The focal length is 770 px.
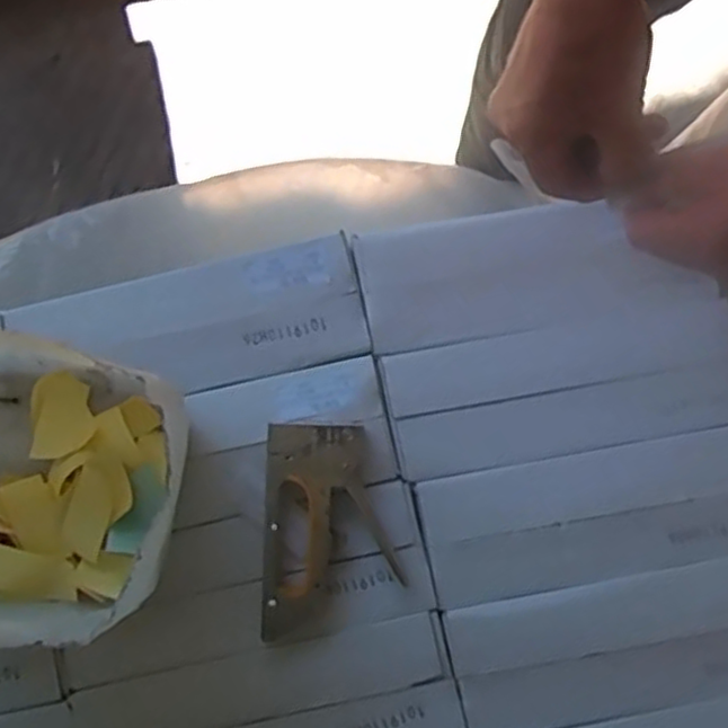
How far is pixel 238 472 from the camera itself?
64.6 centimetres

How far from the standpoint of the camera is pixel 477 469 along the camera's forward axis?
0.661 metres

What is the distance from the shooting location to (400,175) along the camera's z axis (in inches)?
40.20

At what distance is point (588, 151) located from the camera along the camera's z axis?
0.380 metres

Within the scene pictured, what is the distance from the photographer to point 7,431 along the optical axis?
64.9 centimetres

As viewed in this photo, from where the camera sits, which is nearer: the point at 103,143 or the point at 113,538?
the point at 113,538

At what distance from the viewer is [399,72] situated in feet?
4.218

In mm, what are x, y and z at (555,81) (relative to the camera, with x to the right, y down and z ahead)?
(90, -133, 365)

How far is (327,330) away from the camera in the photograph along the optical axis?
0.675 m

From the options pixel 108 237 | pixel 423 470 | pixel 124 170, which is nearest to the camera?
pixel 423 470

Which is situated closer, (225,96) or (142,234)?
(142,234)

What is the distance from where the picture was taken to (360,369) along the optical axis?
26.39 inches

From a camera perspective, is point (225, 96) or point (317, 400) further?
point (225, 96)

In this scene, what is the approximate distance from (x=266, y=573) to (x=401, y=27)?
3.197 feet

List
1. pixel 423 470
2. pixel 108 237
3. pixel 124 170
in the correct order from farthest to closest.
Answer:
pixel 124 170
pixel 108 237
pixel 423 470

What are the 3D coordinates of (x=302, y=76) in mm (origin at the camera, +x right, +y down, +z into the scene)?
(-100, -469, 1259)

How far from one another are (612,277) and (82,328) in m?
0.454

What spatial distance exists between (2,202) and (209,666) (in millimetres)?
858

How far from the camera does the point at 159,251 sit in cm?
101.5

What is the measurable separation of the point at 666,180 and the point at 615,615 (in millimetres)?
403

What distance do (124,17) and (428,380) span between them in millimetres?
914

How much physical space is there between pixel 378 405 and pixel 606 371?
198mm

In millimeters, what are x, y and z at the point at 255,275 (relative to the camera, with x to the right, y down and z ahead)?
(-95, -77, 677)
